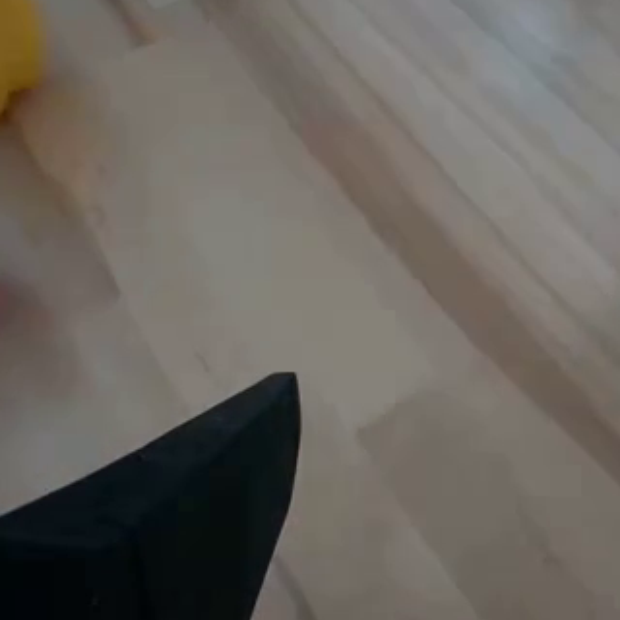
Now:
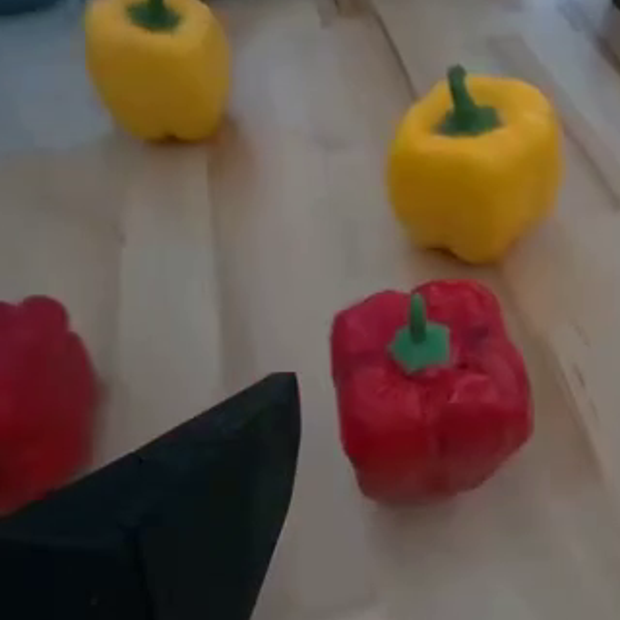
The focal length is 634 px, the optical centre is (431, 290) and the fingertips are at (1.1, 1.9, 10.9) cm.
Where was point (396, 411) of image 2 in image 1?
out of view
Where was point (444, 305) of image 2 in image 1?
out of view
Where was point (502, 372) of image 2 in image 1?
out of view
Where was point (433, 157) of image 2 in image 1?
out of view
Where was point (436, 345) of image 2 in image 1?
out of view
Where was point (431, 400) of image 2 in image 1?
out of view
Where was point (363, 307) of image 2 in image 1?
out of view
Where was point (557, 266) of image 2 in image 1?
[76, 115]
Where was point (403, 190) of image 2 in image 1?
out of view
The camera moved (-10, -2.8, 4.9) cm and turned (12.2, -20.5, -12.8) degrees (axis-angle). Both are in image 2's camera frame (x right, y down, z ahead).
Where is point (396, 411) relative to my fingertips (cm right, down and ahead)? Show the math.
Match in image 1: out of view, so can't triangulate
Depth by eye ≈ 18.2 cm
Right of the camera = (x − centre x) × depth / focal length = (396 − 431) × 18.2 / 634 = -1.0 cm
Down from the camera = (y − centre y) × depth / focal length = (411 − 290) × 18.2 / 634 = 3.5 cm
Offset = (right, down, depth) − fingertips = (-1.0, 3.5, 18.2) − (1.1, 1.9, 10.9) = (-2.1, 1.6, 7.3) cm
If I closed now, would that point be between the fingertips? no
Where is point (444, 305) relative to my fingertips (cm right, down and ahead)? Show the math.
Match in image 1: out of view, so can't triangulate
Depth by eye ≈ 21.0 cm
Right of the camera = (x − centre x) × depth / focal length = (444 − 431) × 21.0 / 634 = 0.4 cm
Down from the camera = (y − centre y) × depth / focal length = (305 − 290) × 21.0 / 634 = 0.5 cm
Offset = (right, down, depth) − fingertips = (0.4, 0.5, 21.0) − (1.1, 1.9, 10.9) = (-0.7, -1.4, 10.1) cm
If I closed now, would that point be between the fingertips? no
